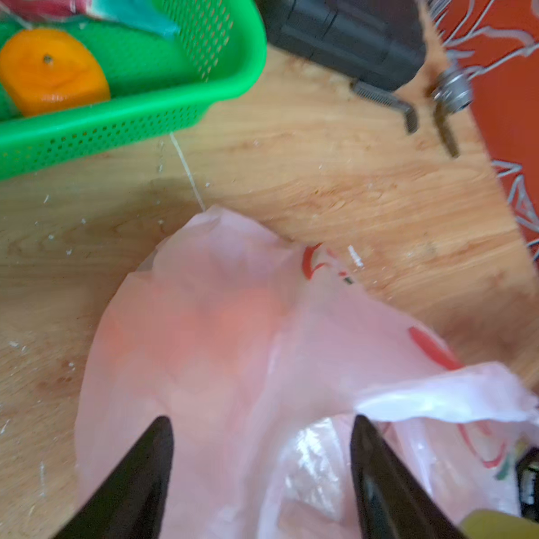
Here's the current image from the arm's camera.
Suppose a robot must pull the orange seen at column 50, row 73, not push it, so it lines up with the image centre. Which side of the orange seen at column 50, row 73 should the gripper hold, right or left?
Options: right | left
right
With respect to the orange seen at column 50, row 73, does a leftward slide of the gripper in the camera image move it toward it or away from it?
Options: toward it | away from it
toward it
